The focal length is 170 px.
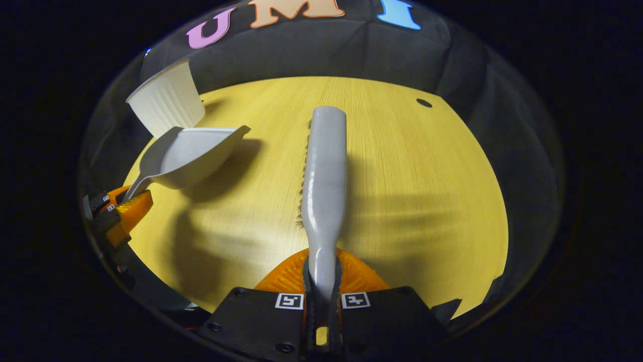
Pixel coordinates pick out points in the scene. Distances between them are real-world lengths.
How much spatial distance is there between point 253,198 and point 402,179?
0.677 feet

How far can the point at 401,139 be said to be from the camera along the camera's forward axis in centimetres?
24.9

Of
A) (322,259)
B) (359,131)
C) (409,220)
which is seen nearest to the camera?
(322,259)

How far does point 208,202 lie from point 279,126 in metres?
0.190

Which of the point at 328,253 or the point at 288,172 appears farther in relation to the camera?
the point at 288,172

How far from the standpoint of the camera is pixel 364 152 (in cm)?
23.5

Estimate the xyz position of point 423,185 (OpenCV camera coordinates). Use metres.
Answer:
(0.156, -0.019, 0.207)

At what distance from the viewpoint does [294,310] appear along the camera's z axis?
5.8 cm

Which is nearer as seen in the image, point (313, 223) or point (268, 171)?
point (313, 223)

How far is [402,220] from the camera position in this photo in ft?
0.609

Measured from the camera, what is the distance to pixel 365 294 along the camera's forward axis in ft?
0.220

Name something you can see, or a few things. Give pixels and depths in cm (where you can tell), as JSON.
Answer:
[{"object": "broom", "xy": [324, 171]}, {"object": "desktop", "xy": [402, 176], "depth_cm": 21.4}]

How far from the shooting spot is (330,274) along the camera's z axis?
9.2cm

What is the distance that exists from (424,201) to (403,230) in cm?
6.1

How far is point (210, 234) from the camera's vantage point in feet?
0.605

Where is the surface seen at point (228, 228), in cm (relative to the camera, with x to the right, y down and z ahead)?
(-11.4, 4.6, 18.8)

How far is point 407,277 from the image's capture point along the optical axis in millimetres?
152

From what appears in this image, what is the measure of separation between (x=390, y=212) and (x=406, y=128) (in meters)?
0.204
